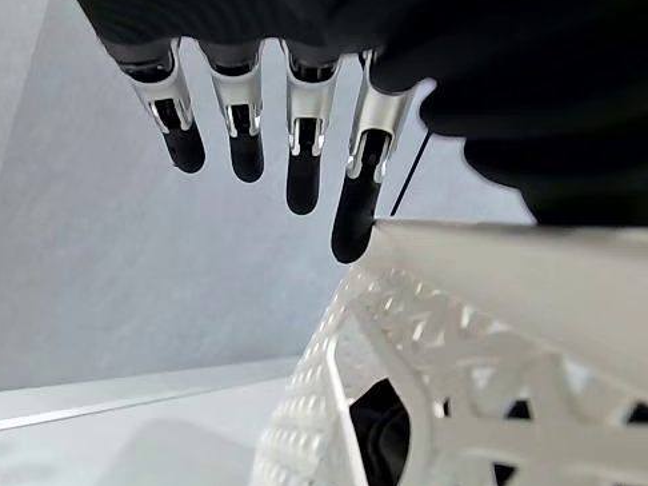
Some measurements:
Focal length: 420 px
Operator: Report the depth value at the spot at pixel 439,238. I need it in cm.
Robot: 10.0
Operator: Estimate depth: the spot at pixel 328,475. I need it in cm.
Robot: 12.7
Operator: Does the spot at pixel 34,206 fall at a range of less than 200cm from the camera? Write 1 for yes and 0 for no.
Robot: 1
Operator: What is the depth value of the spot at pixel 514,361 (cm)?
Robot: 7.3
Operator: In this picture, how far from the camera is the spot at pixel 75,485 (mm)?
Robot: 191
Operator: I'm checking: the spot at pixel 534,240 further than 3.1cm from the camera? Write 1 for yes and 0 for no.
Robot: 1
